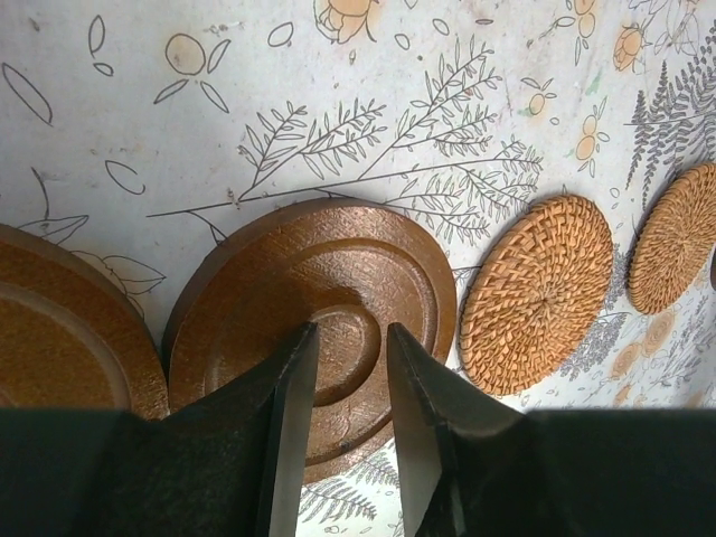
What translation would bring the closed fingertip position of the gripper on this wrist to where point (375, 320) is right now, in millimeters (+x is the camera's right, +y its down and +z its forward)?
(9, -2, 4)

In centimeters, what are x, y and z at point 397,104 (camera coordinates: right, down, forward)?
(1.2, -5.5, 13.9)

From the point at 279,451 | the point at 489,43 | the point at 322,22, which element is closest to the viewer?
the point at 279,451

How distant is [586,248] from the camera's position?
0.22 meters

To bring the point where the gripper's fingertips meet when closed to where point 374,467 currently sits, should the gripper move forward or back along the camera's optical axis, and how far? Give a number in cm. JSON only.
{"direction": "forward", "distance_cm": 5.3}

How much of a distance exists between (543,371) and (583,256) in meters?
0.07

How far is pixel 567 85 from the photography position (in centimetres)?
17.6

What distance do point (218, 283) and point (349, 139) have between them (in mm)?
59

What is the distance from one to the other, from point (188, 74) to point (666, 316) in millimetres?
349

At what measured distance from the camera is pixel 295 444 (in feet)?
0.31

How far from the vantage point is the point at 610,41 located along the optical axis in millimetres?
180

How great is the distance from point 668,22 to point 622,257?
0.12m

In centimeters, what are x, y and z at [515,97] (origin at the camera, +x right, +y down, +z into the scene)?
(5.9, -6.7, 16.4)

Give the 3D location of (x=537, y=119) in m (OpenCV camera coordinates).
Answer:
(0.071, -0.063, 0.174)

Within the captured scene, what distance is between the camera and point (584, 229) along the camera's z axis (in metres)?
0.21

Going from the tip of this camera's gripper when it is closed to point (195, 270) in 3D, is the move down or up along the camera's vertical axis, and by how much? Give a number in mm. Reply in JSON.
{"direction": "up", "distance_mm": 20}

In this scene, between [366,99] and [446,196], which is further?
[446,196]

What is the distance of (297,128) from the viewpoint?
0.13m

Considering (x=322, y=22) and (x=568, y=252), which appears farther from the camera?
(x=568, y=252)

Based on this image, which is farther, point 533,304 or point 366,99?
point 533,304

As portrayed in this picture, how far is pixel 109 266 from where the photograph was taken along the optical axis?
11.3 cm

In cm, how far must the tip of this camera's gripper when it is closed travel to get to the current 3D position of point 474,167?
7.8

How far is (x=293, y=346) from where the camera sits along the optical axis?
115mm

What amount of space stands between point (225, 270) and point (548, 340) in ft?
0.59

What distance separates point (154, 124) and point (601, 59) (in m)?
0.18

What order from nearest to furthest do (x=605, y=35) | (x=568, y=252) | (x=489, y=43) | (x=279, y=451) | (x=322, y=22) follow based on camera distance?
1. (x=279, y=451)
2. (x=322, y=22)
3. (x=489, y=43)
4. (x=605, y=35)
5. (x=568, y=252)

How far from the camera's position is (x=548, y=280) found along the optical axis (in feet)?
0.69
